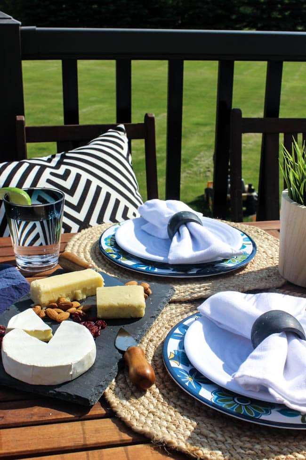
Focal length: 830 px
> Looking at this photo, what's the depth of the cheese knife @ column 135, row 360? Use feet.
3.5 ft
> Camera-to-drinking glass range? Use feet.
4.5 ft
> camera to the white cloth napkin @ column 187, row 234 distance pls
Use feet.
4.6 ft
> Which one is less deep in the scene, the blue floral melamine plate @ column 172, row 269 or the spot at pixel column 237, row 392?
The spot at pixel column 237, row 392
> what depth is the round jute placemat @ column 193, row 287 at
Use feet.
4.3 ft
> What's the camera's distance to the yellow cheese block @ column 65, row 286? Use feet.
4.0 ft
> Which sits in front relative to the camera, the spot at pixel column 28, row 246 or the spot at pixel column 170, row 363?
The spot at pixel column 170, row 363
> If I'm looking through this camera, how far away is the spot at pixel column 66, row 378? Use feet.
3.4 ft
